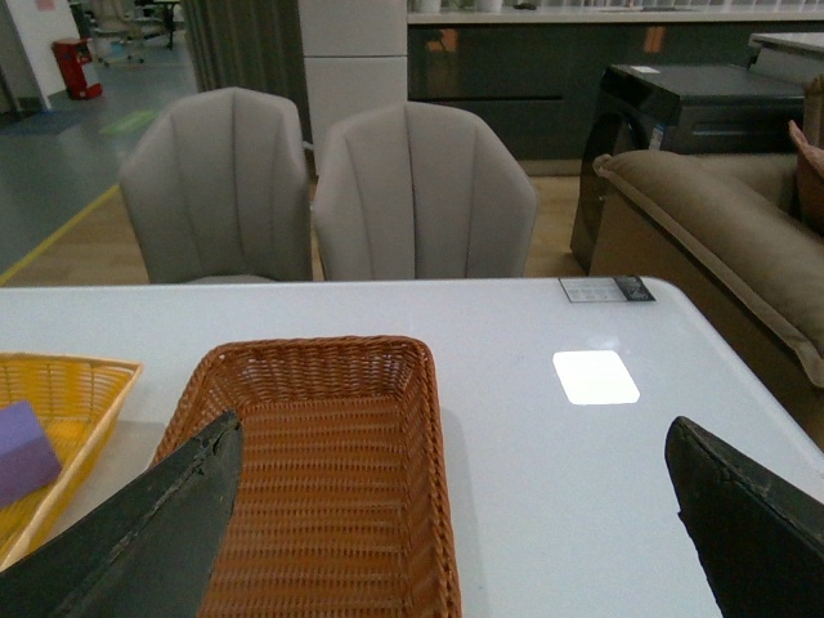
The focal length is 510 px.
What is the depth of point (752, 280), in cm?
104.6
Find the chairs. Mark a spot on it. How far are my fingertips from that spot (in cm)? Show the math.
Where the fingertips would meet: at (452, 430), depth ≈ 10.0 cm
Chairs: at (425, 193), depth ≈ 106.8 cm
Forward = object depth − fingertip depth = 106.8 − 10.0 = 96.8 cm
Right of the fingertips ≈ 1.9 cm
Down from the fingertips ≈ -27.5 cm
Straight-line distance = √(forward² + right² + down²) = √(96.8² + 1.9² + (-27.5)²) = 100.6 cm
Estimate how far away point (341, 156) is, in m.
1.013
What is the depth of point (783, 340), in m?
0.954
